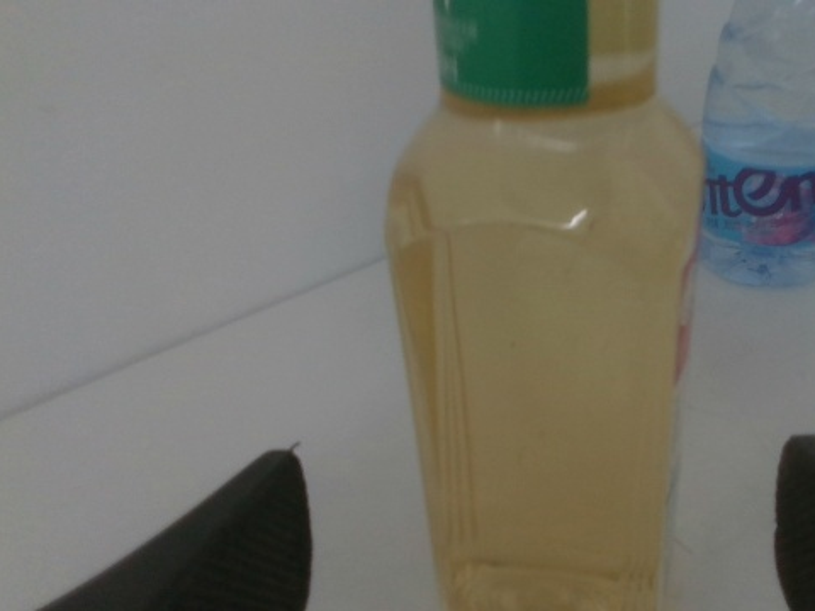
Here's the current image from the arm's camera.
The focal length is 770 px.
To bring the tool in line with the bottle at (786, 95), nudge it right.
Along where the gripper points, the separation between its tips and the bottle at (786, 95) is 8.0 in.
